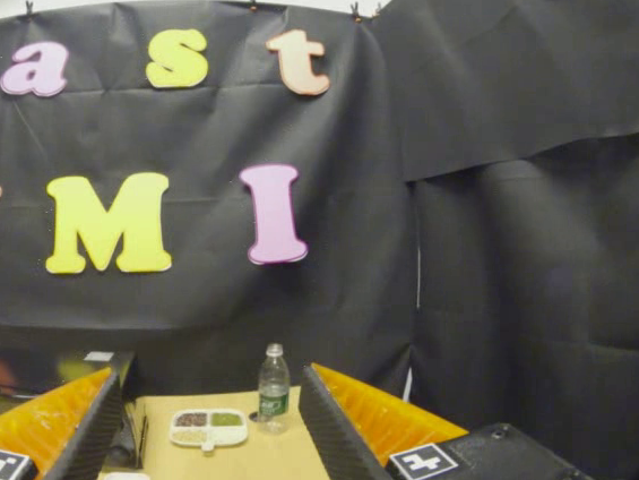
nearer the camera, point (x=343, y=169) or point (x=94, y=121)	point (x=94, y=121)
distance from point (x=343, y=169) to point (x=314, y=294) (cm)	44
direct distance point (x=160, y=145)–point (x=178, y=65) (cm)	31
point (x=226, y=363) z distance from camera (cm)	95
